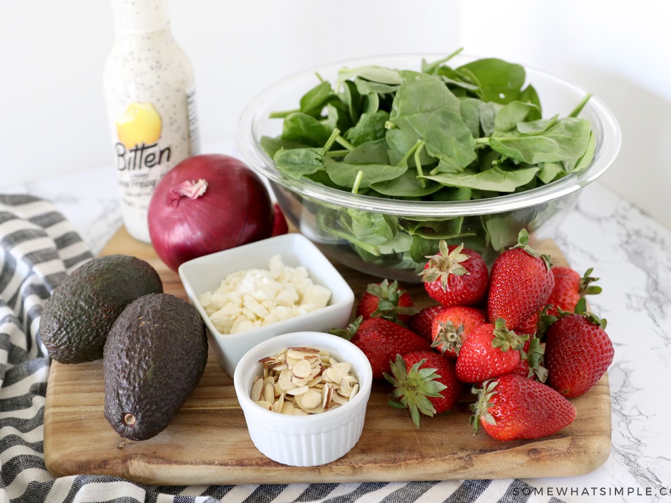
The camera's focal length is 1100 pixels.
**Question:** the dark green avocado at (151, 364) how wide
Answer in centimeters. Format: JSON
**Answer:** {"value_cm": 5.9}

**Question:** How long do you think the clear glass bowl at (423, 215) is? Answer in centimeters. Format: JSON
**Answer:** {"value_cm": 23.0}

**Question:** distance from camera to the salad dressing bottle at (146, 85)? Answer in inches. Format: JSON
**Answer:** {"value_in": 30.3}

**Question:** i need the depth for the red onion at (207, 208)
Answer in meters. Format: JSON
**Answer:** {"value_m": 0.758}

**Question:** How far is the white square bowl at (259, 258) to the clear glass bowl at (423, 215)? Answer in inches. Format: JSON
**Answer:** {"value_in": 5.2}

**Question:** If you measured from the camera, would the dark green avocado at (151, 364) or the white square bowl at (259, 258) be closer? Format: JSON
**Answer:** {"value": "dark green avocado"}

